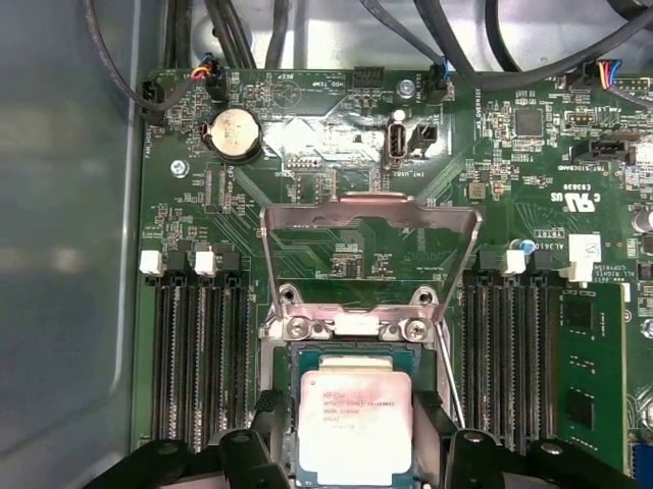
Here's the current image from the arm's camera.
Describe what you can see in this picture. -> A green computer motherboard sits in a metal case, with a processor in an open socket, memory slots on both sides, and dark cables along the top.
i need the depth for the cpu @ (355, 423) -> It's roughly 15.7 centimetres from the lens.
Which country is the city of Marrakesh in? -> Morocco
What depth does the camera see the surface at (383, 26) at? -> Somewhere near 18.6 centimetres.
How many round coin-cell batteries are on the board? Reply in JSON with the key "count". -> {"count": 1}
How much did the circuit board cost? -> The photo can't show that.
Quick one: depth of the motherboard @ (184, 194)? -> Looks like 16.8 centimetres.
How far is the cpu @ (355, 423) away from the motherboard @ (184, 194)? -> Just about 11.5 centimetres.
